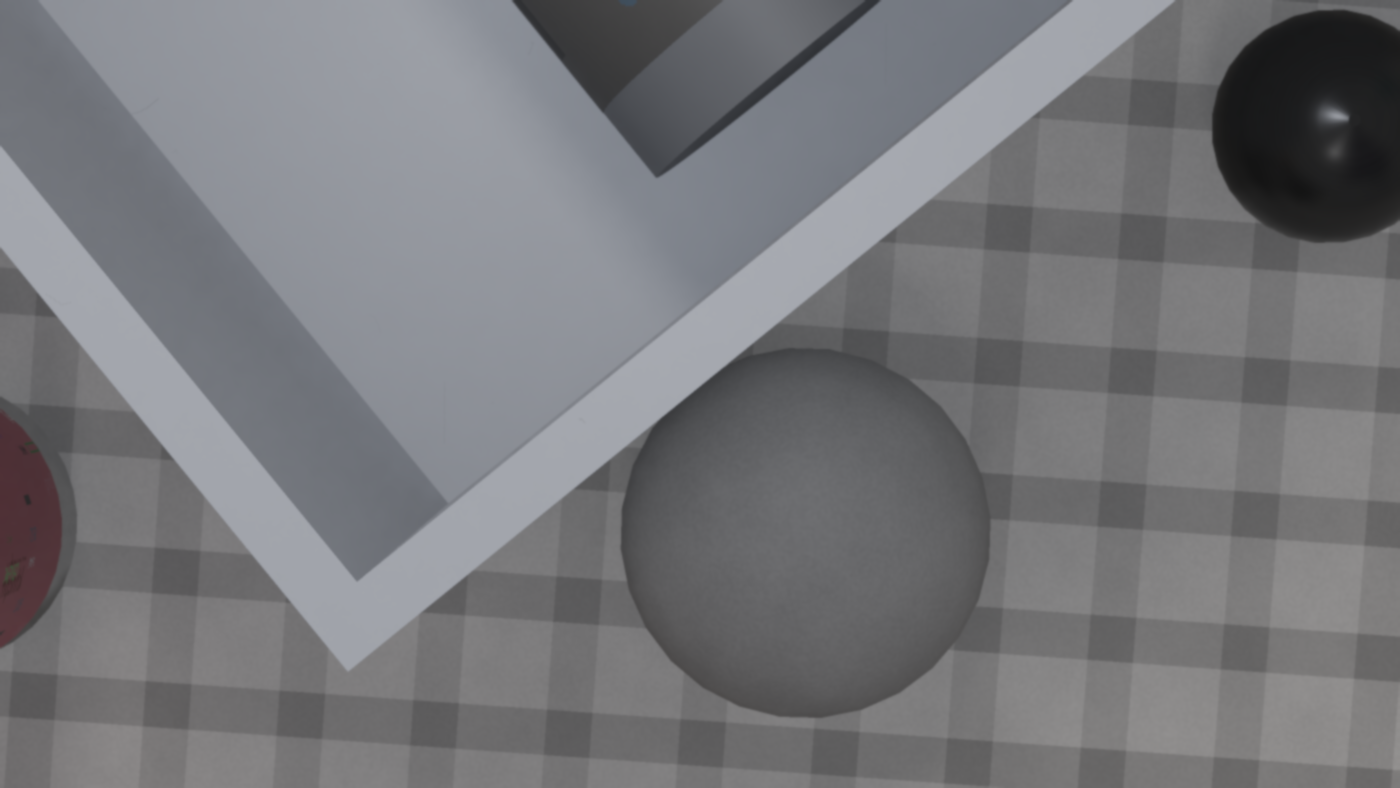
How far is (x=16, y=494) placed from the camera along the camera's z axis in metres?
0.549

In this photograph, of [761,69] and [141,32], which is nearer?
[761,69]

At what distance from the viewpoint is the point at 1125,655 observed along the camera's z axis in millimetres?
600

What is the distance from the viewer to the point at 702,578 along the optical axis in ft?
1.766

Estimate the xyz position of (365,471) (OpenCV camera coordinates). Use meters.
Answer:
(-0.056, 0.013, 0.521)

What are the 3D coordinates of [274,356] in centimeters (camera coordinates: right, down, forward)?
(-7.1, -0.6, 52.3)

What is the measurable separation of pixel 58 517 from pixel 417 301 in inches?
3.07

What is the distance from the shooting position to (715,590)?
21.16 inches

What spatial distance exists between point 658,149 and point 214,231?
0.087 metres

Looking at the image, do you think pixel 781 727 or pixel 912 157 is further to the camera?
pixel 781 727

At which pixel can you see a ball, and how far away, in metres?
(1314, 126), 0.555 metres

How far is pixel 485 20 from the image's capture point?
593 millimetres

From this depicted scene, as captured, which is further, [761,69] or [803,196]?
[803,196]

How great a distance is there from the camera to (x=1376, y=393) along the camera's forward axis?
59.9 centimetres

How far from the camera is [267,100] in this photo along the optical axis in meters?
0.593

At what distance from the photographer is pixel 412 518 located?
1.742 feet

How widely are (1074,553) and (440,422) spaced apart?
124 millimetres

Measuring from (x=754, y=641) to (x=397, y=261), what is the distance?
110mm
